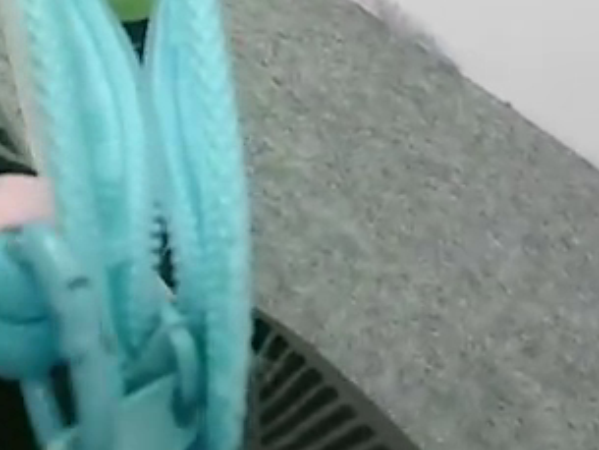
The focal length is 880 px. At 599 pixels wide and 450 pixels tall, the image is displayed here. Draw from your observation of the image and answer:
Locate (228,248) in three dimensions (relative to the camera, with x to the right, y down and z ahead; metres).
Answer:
(-0.008, 0.003, 0.100)

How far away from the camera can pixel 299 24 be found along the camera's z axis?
41.7 cm

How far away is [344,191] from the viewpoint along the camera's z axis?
0.361m

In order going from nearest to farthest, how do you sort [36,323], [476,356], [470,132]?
[36,323] < [476,356] < [470,132]

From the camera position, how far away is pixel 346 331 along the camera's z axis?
320 millimetres

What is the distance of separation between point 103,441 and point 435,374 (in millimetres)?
243

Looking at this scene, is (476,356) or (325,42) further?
(325,42)

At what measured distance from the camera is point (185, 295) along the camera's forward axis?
0.100 m

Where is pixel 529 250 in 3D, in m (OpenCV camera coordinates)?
(0.094, 0.010, 0.379)

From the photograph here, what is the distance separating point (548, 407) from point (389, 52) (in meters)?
0.181

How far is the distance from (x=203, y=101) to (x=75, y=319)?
28mm

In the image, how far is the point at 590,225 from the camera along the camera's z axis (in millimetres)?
403

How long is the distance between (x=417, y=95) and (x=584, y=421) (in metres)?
0.159

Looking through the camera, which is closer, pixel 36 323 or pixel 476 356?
pixel 36 323

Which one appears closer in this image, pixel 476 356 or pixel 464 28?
pixel 476 356

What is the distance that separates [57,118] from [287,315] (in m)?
0.225

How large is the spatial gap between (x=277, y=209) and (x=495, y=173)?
11.3 cm

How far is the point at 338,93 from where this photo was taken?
39.6 centimetres

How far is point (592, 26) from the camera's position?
0.462 metres

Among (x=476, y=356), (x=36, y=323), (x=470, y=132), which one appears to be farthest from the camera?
(x=470, y=132)

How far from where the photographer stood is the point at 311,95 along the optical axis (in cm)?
39.0

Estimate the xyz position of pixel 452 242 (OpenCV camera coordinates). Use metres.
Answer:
(0.061, 0.007, 0.366)

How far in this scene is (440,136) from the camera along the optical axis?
0.404 m
